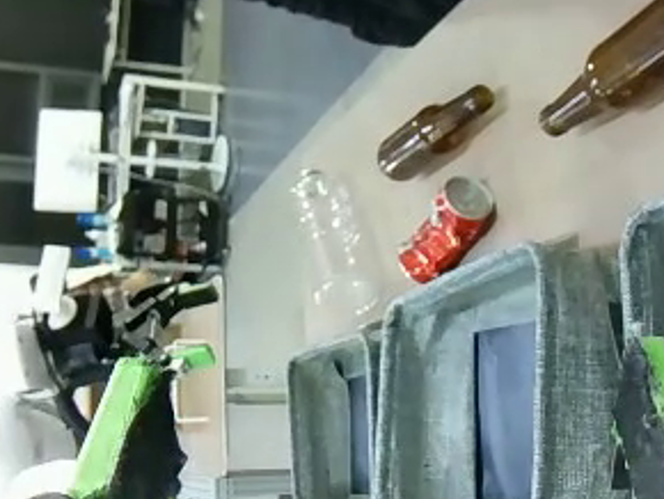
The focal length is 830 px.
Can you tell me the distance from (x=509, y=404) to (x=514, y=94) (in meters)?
0.284

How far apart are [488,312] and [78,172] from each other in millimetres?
4482

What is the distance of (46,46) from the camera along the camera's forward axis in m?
5.842

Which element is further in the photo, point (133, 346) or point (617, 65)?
point (133, 346)

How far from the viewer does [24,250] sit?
5397 millimetres

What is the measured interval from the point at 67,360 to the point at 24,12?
5.752 metres

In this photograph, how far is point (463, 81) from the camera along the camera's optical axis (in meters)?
0.847

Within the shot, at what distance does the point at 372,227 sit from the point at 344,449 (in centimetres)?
29.0

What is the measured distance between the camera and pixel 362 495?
3.335ft

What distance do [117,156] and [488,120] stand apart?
14.556 feet

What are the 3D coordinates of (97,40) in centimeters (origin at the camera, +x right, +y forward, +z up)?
(-177.6, 597.1, 154.5)

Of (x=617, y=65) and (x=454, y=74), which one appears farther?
(x=454, y=74)

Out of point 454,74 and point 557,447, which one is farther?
point 454,74

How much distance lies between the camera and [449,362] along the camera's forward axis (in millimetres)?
797

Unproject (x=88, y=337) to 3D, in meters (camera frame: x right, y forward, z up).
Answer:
(-0.231, 0.771, -0.086)

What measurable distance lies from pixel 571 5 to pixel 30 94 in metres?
5.653

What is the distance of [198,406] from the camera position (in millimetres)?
2413

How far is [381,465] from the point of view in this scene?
77.0cm

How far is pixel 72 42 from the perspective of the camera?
590.5 centimetres

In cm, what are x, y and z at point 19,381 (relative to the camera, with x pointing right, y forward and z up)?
(-30.1, 76.4, -13.1)

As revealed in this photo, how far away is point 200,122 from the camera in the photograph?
5.340m
